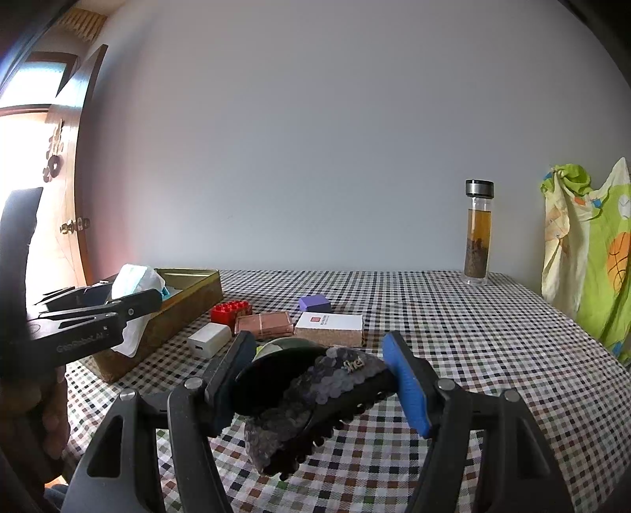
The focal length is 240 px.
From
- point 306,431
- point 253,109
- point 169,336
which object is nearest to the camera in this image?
point 306,431

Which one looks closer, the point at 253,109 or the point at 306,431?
the point at 306,431

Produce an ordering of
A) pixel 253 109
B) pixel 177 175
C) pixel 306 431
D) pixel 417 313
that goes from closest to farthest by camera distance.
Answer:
1. pixel 306 431
2. pixel 417 313
3. pixel 253 109
4. pixel 177 175

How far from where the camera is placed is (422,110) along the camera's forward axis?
0.43 meters

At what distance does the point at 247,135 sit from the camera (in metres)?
0.52

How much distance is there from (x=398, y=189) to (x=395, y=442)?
0.48 m

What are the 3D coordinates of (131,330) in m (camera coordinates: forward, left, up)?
(0.144, 0.146, -0.047)

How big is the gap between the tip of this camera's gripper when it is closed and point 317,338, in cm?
14.1

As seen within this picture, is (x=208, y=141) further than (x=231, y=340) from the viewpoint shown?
Yes

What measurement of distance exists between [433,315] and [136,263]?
92.2 cm

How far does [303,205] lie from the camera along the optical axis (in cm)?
54.3

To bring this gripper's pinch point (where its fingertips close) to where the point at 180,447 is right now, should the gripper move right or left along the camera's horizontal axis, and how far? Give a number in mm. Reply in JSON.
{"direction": "left", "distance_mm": 37}

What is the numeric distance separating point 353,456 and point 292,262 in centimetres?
48.7

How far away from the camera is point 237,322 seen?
29.2 centimetres

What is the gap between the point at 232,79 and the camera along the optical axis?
47.9cm

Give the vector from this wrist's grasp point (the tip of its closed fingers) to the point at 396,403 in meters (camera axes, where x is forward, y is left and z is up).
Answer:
(0.044, -0.066, -0.074)

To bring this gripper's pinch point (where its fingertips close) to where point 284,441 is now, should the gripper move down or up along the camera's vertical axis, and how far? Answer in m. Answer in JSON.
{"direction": "down", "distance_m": 0.023}

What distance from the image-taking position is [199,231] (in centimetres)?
61.4

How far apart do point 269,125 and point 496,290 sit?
2.064 ft

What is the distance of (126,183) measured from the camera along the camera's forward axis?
63.0cm

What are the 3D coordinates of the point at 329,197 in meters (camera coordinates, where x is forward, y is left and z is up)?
(0.526, -0.027, 0.164)

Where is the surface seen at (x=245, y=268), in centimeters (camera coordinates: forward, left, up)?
(61.3, 19.0, 0.6)

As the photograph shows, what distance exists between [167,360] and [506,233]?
711 mm

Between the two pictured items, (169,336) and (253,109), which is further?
(253,109)

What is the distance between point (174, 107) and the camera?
527 millimetres

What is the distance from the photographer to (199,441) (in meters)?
0.05

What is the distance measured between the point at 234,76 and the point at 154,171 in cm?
38.2
